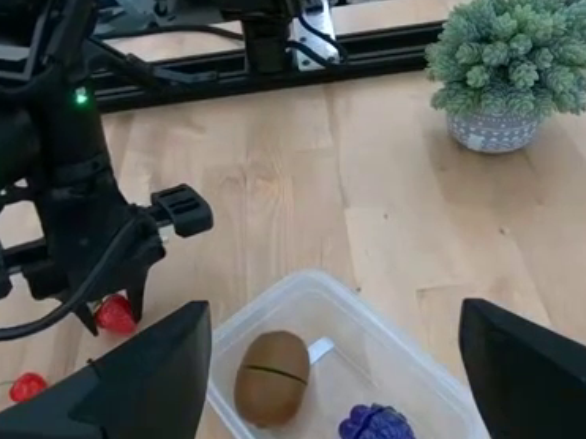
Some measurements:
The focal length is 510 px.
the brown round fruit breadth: 1.9 in
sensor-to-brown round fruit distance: 13.3 in
